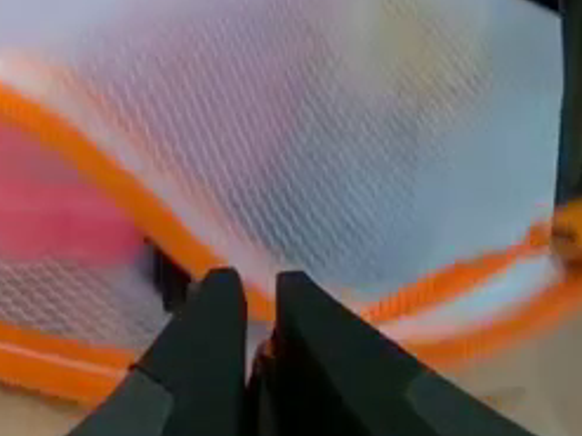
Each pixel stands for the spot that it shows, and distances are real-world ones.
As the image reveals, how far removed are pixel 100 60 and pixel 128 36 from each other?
0.013 meters

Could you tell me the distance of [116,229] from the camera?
198mm

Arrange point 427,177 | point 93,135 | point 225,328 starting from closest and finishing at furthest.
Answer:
point 225,328 < point 93,135 < point 427,177

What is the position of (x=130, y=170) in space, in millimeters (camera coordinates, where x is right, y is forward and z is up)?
(-36, 167, 10)

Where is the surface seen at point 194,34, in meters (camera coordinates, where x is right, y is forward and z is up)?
(-0.028, 0.218, 0.053)

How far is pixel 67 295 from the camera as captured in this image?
19.8cm

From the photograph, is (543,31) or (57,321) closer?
(57,321)

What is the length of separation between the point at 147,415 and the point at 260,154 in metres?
0.151

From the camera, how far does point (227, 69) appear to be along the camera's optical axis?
218 millimetres

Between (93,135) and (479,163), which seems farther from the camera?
(479,163)

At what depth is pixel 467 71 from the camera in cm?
26.1

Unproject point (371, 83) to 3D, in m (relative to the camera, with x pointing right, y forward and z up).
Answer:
(0.024, 0.243, 0.042)

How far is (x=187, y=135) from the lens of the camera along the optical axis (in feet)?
0.657

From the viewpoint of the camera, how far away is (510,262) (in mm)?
189

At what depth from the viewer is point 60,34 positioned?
0.201 meters

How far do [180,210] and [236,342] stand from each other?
0.325 ft

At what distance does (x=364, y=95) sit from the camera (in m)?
0.240

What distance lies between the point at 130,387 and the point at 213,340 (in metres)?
0.014

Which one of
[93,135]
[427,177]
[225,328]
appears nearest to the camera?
[225,328]

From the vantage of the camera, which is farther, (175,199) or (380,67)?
(380,67)

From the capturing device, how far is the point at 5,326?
0.188m

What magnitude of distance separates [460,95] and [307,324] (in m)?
0.184
